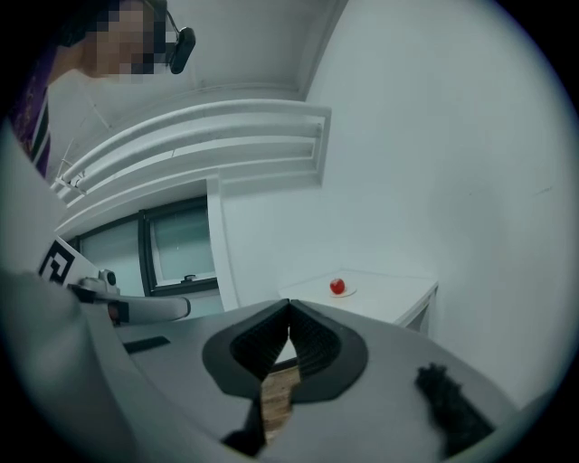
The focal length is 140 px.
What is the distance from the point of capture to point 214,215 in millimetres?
985

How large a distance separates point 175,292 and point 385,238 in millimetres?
1797

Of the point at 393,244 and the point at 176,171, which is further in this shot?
the point at 176,171

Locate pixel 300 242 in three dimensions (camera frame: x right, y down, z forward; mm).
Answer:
(93, 104, 1130)

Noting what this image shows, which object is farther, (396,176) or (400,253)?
(400,253)

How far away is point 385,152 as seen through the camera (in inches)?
22.47

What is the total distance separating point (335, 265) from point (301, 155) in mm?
1134

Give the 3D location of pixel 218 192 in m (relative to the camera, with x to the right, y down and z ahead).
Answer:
(-0.584, -0.314, 1.026)

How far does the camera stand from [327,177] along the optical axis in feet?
3.74

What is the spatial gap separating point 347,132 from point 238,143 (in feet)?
2.93

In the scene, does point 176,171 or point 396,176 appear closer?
point 396,176

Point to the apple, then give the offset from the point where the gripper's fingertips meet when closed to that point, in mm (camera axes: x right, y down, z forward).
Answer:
[336, 287], offset (254, 244, 556)

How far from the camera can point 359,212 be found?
86.9 centimetres

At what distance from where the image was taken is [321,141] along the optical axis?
106.5 centimetres

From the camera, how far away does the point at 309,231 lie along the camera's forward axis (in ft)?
3.83

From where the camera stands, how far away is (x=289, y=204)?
1.17 meters

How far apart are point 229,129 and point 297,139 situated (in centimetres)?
63.0

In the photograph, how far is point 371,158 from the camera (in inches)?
26.45
